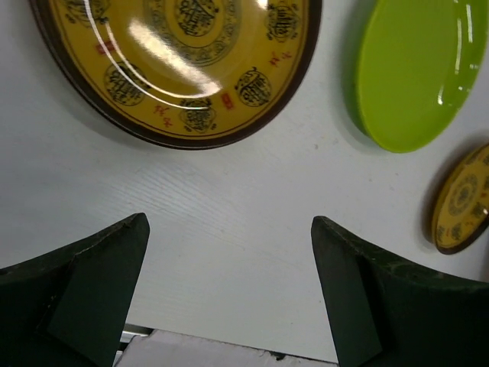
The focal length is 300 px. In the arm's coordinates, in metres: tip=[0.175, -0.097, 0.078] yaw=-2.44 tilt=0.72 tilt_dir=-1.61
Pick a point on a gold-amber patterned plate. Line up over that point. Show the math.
Gold-amber patterned plate: pixel (189, 74)
Spot straight below the gripper: (183, 181)
Offset right in the image ≈ 0.006 m
Offset up in the image ≈ 0.067 m
Image right, in the arm's axes = (cos(yaw), sin(yaw)) = (cos(-2.44), sin(-2.44)) = (-0.764, -0.645)
Image up, in the arm's axes = (-sin(yaw), cos(yaw)) = (0.645, -0.764)
Move = offset right · image right + offset up · image up = 0.006 · (-0.764, -0.645) + 0.067 · (0.645, -0.764) = (0.039, -0.055) m
Target = tip + move = (0.175, -0.097) + (0.039, -0.055) = (0.214, -0.152) m
Distance to move = √(0.039² + (-0.055)²) = 0.067 m
Lined up before the move (within 0.02 m)? 0.067 ≥ 0.02, so no
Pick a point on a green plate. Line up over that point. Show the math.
Green plate: pixel (422, 53)
Spot straight below the gripper: (183, 181)
Offset right in the image ≈ 0.205 m
Offset up in the image ≈ 0.081 m
Image right, in the arm's axes = (cos(yaw), sin(yaw)) = (cos(-2.44), sin(-2.44)) = (-0.764, -0.645)
Image up, in the arm's axes = (-sin(yaw), cos(yaw)) = (0.645, -0.764)
Move = offset right · image right + offset up · image up = 0.205 · (-0.764, -0.645) + 0.081 · (0.645, -0.764) = (-0.104, -0.194) m
Target = tip + move = (0.175, -0.097) + (-0.104, -0.194) = (0.071, -0.291) m
Distance to move = √((-0.104)² + (-0.194)²) = 0.220 m
Lined up before the move (within 0.02 m)? 0.220 ≥ 0.02, so no
